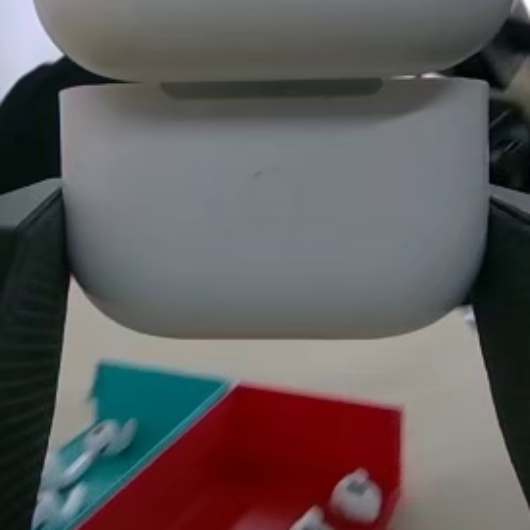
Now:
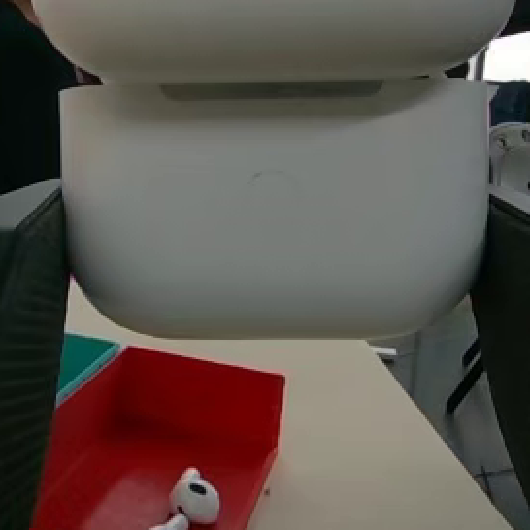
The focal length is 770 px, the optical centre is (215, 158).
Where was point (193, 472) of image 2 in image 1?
[309, 516]
